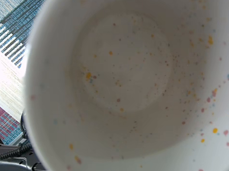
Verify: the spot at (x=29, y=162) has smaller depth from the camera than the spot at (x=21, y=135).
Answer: yes
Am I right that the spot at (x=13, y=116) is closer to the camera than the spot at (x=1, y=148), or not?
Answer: no
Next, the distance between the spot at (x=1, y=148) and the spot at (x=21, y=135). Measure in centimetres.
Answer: 35.3 cm
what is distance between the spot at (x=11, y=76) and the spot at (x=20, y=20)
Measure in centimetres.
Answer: 19.4 cm
